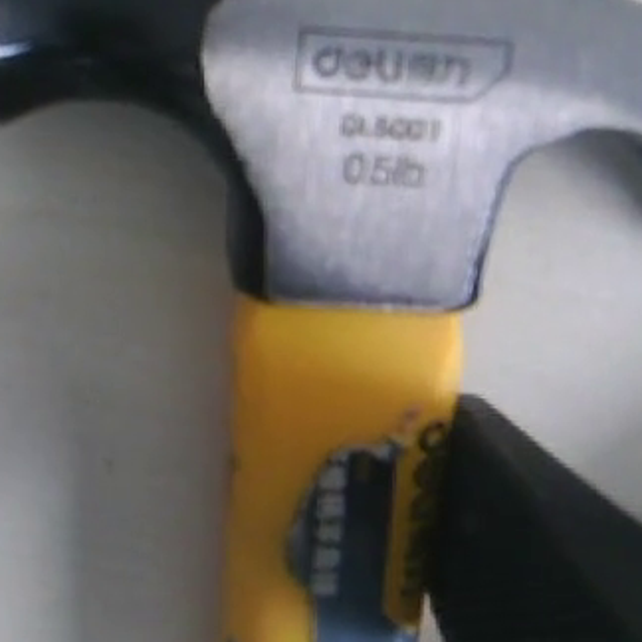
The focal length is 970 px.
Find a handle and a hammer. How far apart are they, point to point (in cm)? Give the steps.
Handle: pixel (345, 389), depth ≈ 10.3 cm
Hammer: pixel (367, 76), depth ≈ 9.0 cm
Difference in the image plane ≈ 3.1 cm
Depth difference = 10.3 - 9.0 = 1.3 cm
Total distance = √(difference in the image plane² + depth difference²) = √(3.1² + 1.3²) = 3.4 cm
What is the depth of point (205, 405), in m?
0.12
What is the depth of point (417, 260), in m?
0.10
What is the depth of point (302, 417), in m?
0.10
